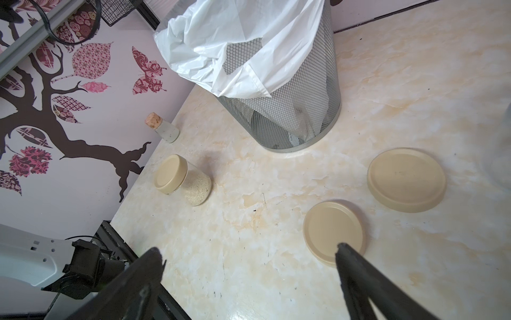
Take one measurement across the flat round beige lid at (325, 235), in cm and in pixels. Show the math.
Real span ≈ 8.3 cm
Edge pixels: (306, 245), (359, 219)
Apparent span = √((359 - 306)² + (245 - 219)²) = 59 px
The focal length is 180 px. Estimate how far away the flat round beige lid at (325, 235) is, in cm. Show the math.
Depth = focal length · real span / apparent span = 180 · 8.3 / 59 = 25.3 cm
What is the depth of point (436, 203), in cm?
22.6
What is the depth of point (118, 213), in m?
0.651
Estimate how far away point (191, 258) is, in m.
0.388
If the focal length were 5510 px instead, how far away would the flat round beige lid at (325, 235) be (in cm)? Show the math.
Depth = focal length · real span / apparent span = 5510 · 8.3 / 59 = 775.1 cm
